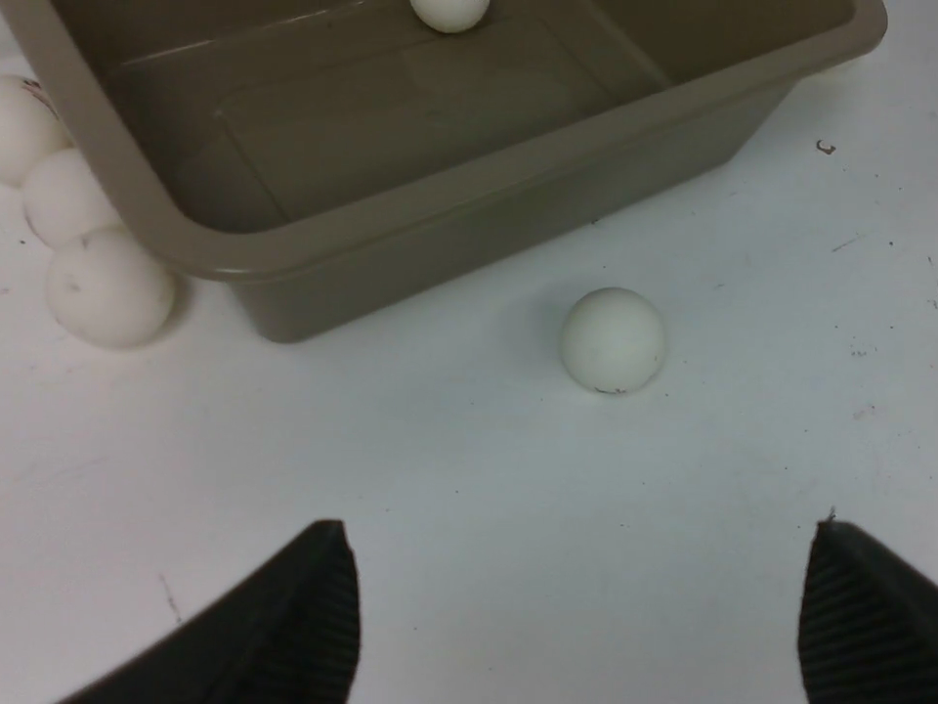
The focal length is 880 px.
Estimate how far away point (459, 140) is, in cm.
39.5
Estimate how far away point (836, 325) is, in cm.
38.2
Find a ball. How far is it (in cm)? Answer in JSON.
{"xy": [614, 343], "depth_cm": 31.4}
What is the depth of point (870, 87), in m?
0.484
